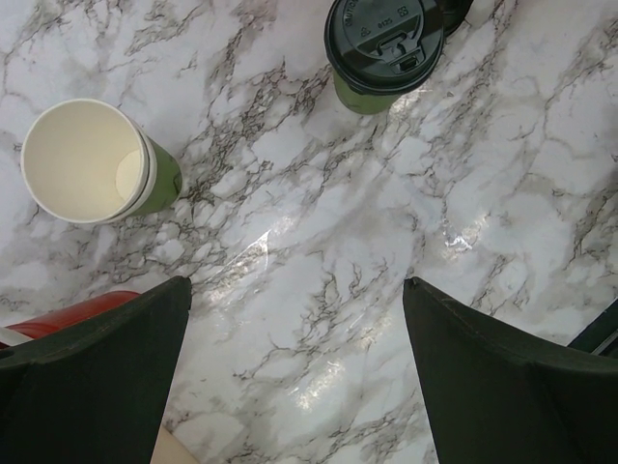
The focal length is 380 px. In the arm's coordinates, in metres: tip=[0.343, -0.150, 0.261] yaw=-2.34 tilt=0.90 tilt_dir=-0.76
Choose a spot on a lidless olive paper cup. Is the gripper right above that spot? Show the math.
Lidless olive paper cup: at (93, 169)
Spot straight below the gripper: (308, 261)
Gap right in the picture ~ -0.187 m
Gap up in the picture ~ 0.082 m
Picture right, in the arm's axes = (cos(yaw), sin(yaw)) = (cos(-2.34), sin(-2.34)) = (-0.696, -0.718)
Picture up, in the arm's axes = (-sin(yaw), cos(yaw)) = (0.718, -0.696)
Move = gap right * picture right + gap up * picture up = -0.187 * (-0.696, -0.718) + 0.082 * (0.718, -0.696) = (0.189, 0.077) m
New position = tip + move = (0.343, -0.150) + (0.189, 0.077) = (0.532, -0.073) m
Distance to move = sqrt(0.189**2 + 0.077**2) = 0.204 m
Lined up (within 0.02 m)? 0.204 >= 0.02, so no
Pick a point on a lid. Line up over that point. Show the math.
Lid: at (384, 43)
Spot straight below the gripper: (308, 261)
Gap right in the picture ~ 0.058 m
Gap up in the picture ~ 0.162 m
Picture right, in the arm's axes = (cos(yaw), sin(yaw)) = (cos(-2.34), sin(-2.34)) = (-0.696, -0.718)
Picture up, in the arm's axes = (-sin(yaw), cos(yaw)) = (0.718, -0.696)
Move = gap right * picture right + gap up * picture up = 0.058 * (-0.696, -0.718) + 0.162 * (0.718, -0.696) = (0.076, -0.154) m
New position = tip + move = (0.343, -0.150) + (0.076, -0.154) = (0.419, -0.304) m
Distance to move = sqrt(0.076**2 + (-0.154)**2) = 0.172 m
Lined up before the move (within 0.02 m)? 0.172 >= 0.02, so no
